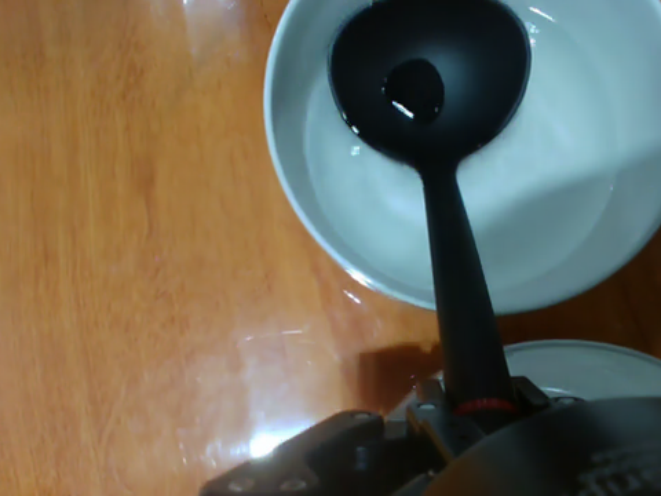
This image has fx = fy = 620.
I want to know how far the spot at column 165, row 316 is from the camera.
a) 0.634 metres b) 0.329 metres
b
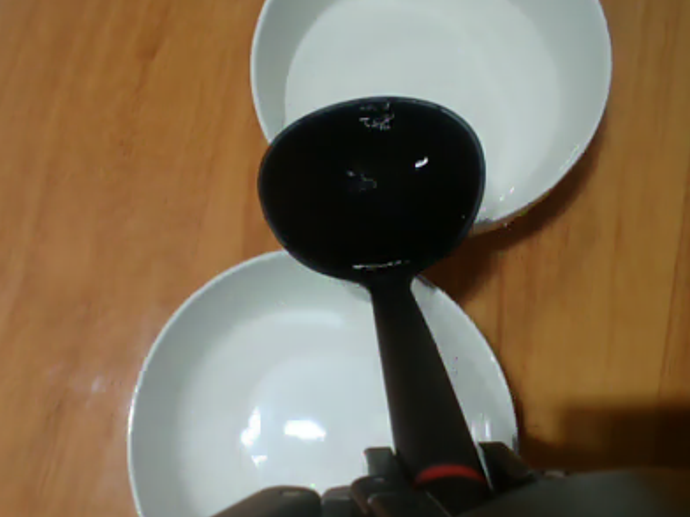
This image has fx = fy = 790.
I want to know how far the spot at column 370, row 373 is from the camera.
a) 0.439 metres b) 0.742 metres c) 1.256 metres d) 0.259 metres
a
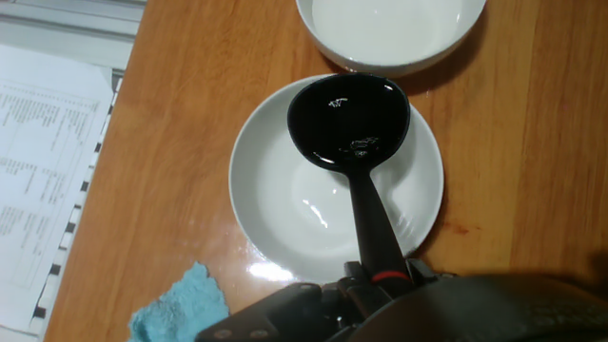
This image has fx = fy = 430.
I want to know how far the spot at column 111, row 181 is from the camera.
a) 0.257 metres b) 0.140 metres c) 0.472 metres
c
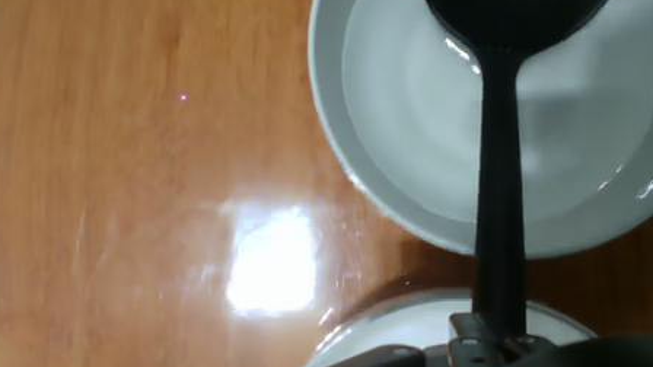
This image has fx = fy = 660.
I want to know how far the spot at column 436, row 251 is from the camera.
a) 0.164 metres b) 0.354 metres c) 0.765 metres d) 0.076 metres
b
